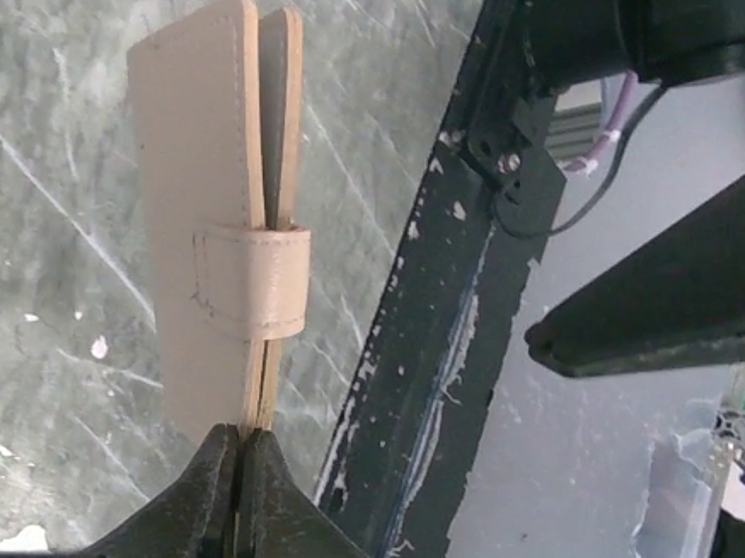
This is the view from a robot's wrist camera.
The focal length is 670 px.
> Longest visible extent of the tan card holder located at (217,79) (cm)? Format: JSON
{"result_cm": 8.2}
